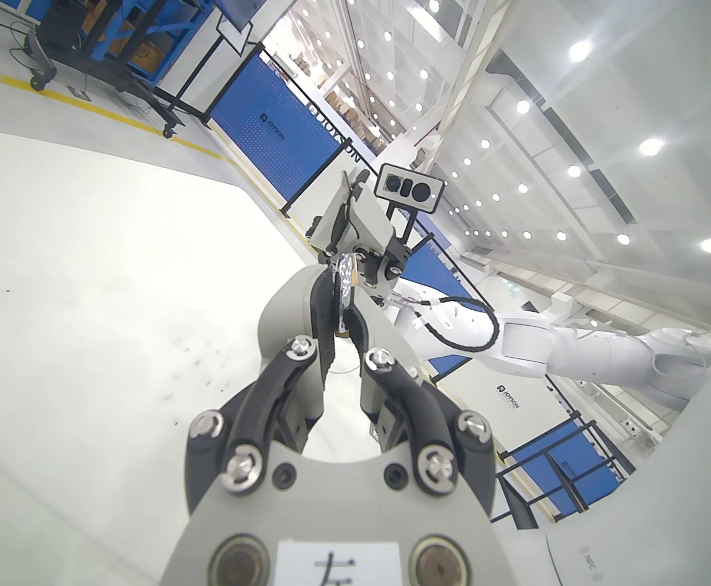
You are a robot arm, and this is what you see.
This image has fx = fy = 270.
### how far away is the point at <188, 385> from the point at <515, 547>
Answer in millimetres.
~482 millimetres

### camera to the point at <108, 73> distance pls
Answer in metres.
~1.776 metres

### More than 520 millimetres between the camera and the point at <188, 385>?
no

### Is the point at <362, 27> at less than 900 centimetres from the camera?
yes

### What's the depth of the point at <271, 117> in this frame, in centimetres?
~319.7 centimetres

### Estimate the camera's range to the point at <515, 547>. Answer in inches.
~13.3 inches

